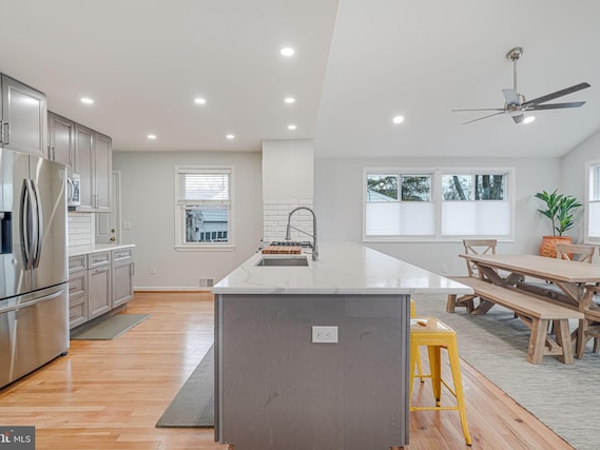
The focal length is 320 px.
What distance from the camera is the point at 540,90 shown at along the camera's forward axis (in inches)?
167

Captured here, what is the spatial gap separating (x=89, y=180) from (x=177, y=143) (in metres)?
1.32

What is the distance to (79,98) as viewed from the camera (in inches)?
120

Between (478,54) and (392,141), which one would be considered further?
(392,141)

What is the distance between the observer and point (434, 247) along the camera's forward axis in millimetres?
5813

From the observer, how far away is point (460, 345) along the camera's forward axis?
303 centimetres

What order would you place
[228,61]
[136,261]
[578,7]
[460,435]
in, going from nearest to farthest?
[460,435]
[228,61]
[578,7]
[136,261]

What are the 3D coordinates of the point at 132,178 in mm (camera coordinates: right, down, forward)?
(-2763, -765, 5319)

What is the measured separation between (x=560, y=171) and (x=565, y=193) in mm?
419

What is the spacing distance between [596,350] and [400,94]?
11.3ft

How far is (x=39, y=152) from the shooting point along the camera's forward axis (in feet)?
9.07

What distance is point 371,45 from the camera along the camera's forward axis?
3517 millimetres

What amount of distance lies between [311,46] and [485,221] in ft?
16.6

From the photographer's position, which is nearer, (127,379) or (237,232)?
(127,379)

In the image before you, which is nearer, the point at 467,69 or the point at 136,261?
the point at 467,69

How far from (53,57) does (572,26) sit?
4899mm

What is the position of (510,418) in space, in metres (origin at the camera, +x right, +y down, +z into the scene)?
(1.26, 1.16, 1.94)

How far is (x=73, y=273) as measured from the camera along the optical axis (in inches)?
127

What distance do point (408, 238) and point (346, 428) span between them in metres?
4.73

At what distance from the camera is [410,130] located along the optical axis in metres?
5.09

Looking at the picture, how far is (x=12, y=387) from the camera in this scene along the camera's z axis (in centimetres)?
232

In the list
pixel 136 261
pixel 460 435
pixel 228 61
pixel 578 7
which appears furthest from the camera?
pixel 136 261

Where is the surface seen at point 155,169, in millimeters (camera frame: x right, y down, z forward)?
(-2386, -923, 5331)
